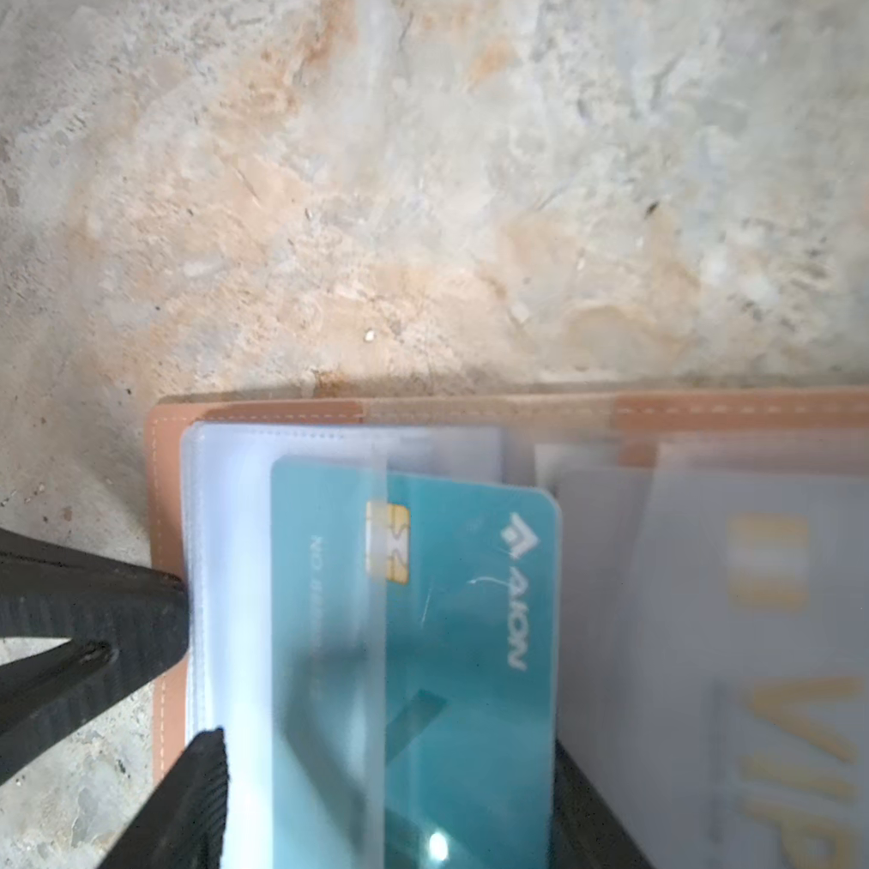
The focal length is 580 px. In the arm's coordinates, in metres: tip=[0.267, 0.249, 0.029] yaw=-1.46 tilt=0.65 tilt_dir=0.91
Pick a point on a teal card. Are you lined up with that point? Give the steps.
Teal card: pixel (430, 683)
Where the gripper would land if lowered vertically: (375, 756)
Error right in the image ≈ 0.011 m
Error up in the image ≈ 0.016 m
Image right, in the arm's axes = (cos(yaw), sin(yaw)) = (cos(-1.46), sin(-1.46)) = (0.111, -0.994)
Image up, in the arm's axes = (-sin(yaw), cos(yaw)) = (0.994, 0.111)
Move = error right · image right + error up · image up = 0.011 · (0.111, -0.994) + 0.016 · (0.994, 0.111) = (0.017, -0.009) m
Target = tip + move = (0.267, 0.249) + (0.017, -0.009) = (0.284, 0.240) m
Distance to move = √(0.017² + (-0.009)²) = 0.019 m
Lined up (within 0.02 m)? 0.019 < 0.02, so yes
